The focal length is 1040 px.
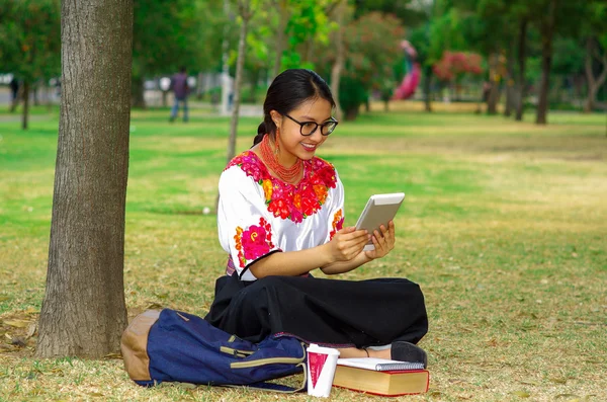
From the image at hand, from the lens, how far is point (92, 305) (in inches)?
204

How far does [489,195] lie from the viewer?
14.3m

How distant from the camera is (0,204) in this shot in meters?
12.5

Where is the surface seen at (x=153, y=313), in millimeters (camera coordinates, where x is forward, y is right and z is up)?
(4605, -666, -497)

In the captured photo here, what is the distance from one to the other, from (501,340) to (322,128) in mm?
2074

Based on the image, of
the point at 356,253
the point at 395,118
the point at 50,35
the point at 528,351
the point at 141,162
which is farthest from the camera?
the point at 395,118

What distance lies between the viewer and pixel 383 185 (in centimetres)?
1548

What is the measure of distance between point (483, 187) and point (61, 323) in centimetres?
1115

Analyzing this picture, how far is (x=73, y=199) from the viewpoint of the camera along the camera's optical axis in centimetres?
504

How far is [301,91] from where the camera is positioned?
15.0 ft

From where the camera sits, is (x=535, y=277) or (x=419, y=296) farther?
(x=535, y=277)

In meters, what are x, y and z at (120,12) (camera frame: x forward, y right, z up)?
(5.07, -0.89, 0.92)

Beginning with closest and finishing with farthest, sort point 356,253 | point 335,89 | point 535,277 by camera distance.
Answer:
1. point 356,253
2. point 535,277
3. point 335,89

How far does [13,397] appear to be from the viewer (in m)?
4.30

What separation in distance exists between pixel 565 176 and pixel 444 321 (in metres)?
11.6

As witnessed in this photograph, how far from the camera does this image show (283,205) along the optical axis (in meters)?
4.66

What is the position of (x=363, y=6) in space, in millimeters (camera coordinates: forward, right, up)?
(54406, 3150, 10165)

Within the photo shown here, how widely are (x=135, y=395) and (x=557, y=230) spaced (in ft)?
24.5

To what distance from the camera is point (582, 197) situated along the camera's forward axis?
46.9 feet

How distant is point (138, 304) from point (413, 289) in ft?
8.74

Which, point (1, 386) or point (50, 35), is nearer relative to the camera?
point (1, 386)

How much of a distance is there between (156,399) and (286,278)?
0.74 meters

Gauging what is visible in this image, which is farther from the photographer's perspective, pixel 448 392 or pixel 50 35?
pixel 50 35
